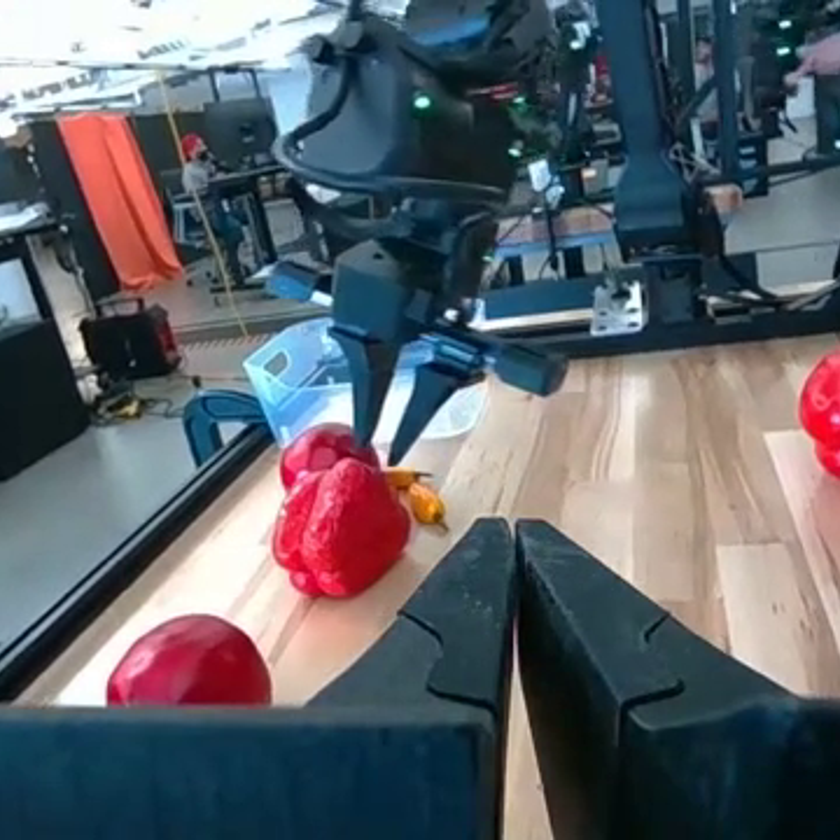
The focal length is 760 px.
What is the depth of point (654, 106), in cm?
61.9
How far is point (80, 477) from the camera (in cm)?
317.1
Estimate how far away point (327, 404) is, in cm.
65.0
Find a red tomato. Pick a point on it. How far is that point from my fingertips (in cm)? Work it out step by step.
Where the fingertips would meet: at (518, 559), depth ~ 11.0 cm
Red tomato: at (192, 666), depth ~ 31.1 cm
Forward = object depth - fingertip depth = 31.1 - 11.0 = 20.1 cm
Right of the fingertips ~ -11.5 cm
Down from the fingertips ~ 8.0 cm
Distance = sqrt(forward**2 + right**2 + down**2) = sqrt(20.1**2 + (-11.5)**2 + 8.0**2) = 24.5 cm
